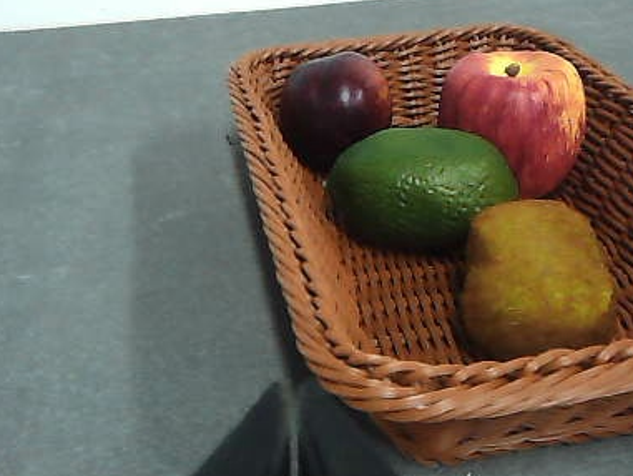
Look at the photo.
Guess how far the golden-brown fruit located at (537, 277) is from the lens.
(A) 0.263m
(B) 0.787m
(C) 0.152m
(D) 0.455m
A

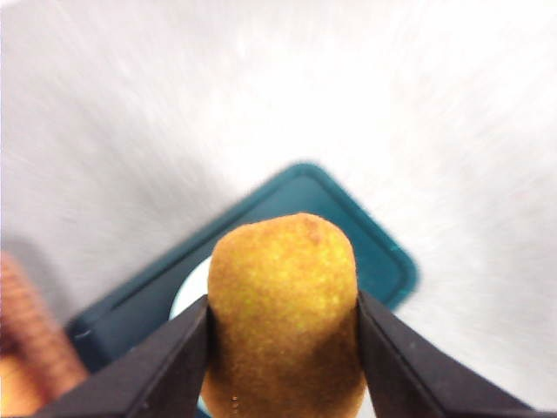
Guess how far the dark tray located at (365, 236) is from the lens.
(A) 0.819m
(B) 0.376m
B

